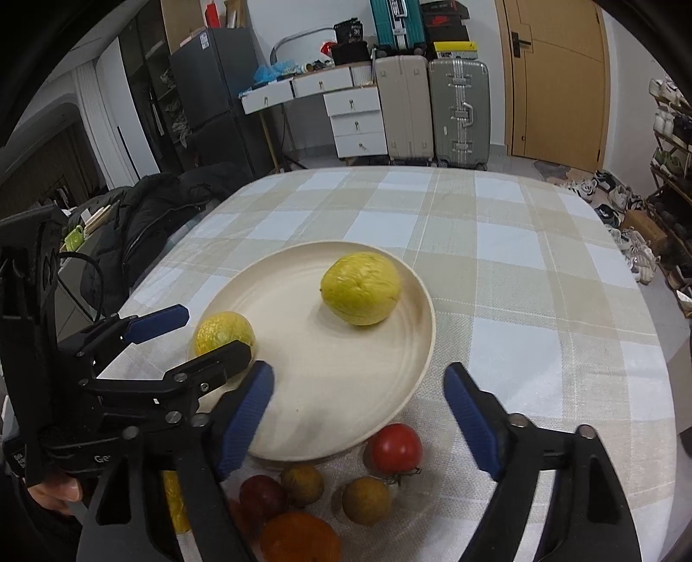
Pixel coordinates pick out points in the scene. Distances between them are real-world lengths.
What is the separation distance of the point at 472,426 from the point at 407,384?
10.3 cm

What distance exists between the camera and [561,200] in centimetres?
35.5

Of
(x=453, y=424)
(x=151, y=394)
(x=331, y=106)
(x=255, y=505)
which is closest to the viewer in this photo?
(x=151, y=394)

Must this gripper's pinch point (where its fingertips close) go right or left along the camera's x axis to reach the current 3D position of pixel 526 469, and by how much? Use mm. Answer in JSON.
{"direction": "right", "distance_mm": 42}

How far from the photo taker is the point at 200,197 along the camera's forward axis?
31.40 inches

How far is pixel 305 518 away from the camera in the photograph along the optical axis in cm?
11.0

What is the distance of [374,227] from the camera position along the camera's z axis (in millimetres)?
357

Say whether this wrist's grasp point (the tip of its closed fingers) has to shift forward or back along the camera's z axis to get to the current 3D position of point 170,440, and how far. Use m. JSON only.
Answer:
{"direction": "back", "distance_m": 0.071}

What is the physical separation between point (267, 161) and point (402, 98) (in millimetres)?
1384

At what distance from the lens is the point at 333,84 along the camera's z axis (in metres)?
1.446

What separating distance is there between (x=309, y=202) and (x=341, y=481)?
17.27 inches

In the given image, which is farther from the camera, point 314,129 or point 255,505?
point 314,129

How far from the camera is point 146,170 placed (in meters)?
2.254

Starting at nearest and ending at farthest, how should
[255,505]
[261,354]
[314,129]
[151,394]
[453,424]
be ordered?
[151,394] → [255,505] → [453,424] → [261,354] → [314,129]

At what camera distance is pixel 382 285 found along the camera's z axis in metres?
0.199

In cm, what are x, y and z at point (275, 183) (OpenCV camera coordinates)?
(-19.8, -27.7, 57.4)

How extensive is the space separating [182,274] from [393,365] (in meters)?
0.369

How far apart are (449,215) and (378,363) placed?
0.818ft

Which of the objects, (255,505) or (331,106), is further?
(331,106)

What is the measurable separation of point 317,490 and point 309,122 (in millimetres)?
2561

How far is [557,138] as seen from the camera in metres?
1.637

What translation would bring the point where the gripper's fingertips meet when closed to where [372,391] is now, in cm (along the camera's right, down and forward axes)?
(1.0, 3.2, 6.3)

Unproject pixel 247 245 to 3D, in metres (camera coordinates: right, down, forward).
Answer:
(-0.176, -0.086, 0.389)

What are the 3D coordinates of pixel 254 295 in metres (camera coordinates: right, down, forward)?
(-0.116, -0.004, 0.280)

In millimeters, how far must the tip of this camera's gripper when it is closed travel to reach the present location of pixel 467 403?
60

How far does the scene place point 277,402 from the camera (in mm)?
195
